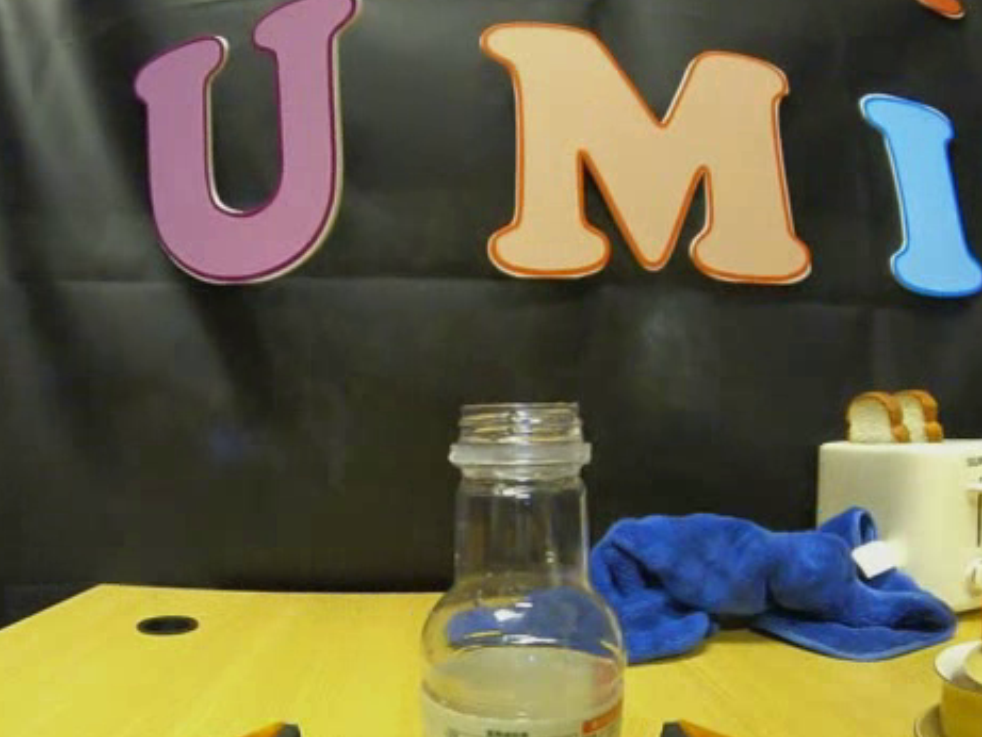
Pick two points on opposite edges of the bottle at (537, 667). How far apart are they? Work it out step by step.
True span ≈ 5.2 cm
Edges: (424, 667), (623, 667)
Apparent span = 623 - 424 = 199 px
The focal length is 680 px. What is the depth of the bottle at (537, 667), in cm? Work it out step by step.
Distance from the camera = focal length × true span / apparent span = 680 × 5.2 / 199 = 17.8 cm
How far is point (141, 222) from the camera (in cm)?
58.6
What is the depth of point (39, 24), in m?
0.51
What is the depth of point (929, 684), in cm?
33.8
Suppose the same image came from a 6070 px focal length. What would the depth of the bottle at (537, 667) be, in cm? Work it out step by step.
Distance from the camera = focal length × true span / apparent span = 6070 × 5.2 / 199 = 158.6 cm
